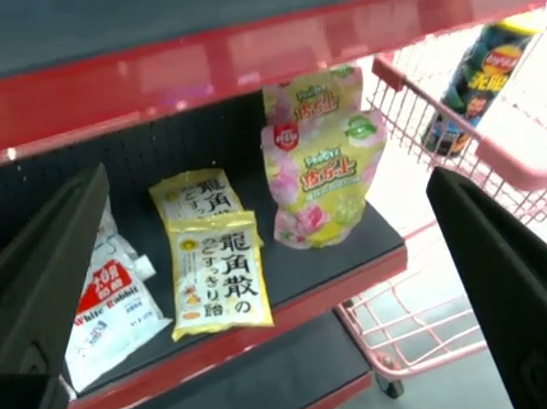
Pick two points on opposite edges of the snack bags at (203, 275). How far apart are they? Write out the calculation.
Actual span ≈ 12.2 cm
Opposite edges: (173, 280), (260, 267)
Span in the image = sqrt((260 - 173)^2 + (280 - 267)^2) = 88 px
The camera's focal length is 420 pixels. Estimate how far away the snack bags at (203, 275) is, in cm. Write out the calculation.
Depth = focal length * actual span / span in the image = 420 * 12.2 / 88 = 58.2 cm
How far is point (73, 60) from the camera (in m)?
0.22
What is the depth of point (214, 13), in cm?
25.1
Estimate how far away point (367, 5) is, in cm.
28.0
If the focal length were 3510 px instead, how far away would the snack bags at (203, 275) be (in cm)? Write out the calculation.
Depth = focal length * actual span / span in the image = 3510 * 12.2 / 88 = 486.6 cm
